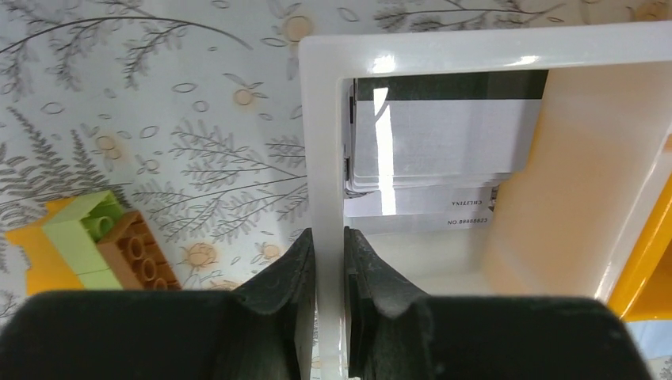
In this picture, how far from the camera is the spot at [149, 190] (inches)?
7.6 in.

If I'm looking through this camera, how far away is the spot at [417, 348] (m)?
0.034 m.

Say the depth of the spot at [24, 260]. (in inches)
8.3 in.

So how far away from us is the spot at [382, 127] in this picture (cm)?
15.8 cm.

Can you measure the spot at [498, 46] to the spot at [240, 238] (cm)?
17.3 cm.

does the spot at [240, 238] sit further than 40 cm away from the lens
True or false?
False.

